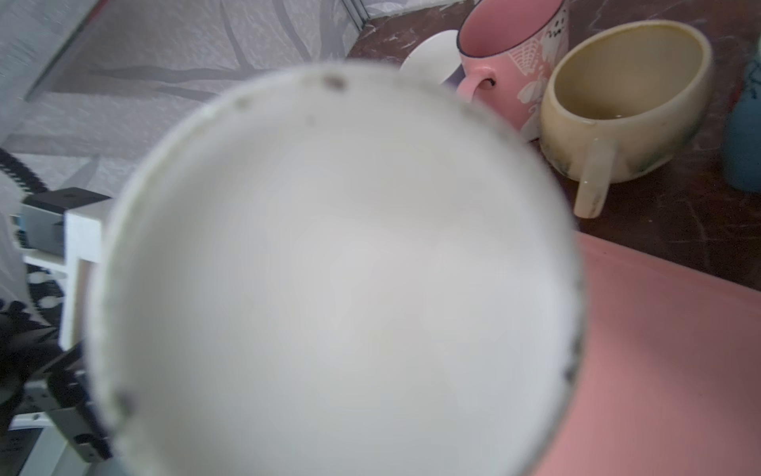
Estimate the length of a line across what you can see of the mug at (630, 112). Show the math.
Actual size ≈ 10.6 cm
Endpoints: (578, 45), (668, 161)
Size in the image = √((668 − 578)² + (161 − 45)²) = 147 px
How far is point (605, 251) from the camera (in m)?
0.22
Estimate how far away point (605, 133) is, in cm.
18.6
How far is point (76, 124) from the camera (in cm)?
45.6
